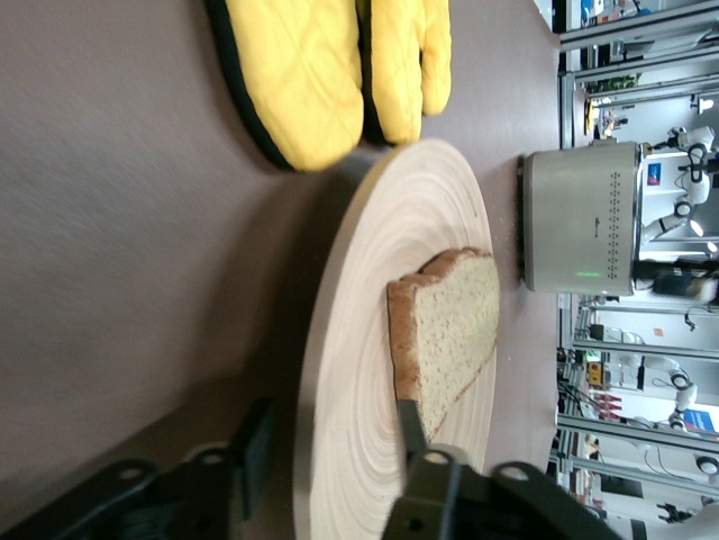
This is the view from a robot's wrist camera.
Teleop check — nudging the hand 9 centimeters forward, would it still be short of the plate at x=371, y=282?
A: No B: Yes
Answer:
A: No
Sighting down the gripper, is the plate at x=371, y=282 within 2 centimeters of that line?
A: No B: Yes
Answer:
A: No
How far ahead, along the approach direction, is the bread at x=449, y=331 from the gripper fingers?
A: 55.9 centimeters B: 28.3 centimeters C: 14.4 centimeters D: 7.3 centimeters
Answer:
C: 14.4 centimeters
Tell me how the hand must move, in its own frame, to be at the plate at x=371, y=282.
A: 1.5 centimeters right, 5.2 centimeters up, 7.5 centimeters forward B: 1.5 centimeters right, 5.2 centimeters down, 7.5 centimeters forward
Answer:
A: 1.5 centimeters right, 5.2 centimeters up, 7.5 centimeters forward
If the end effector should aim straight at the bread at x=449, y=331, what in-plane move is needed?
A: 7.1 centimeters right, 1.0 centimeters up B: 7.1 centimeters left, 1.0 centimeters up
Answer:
A: 7.1 centimeters right, 1.0 centimeters up
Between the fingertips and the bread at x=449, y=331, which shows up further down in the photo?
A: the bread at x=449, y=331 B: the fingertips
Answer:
B: the fingertips
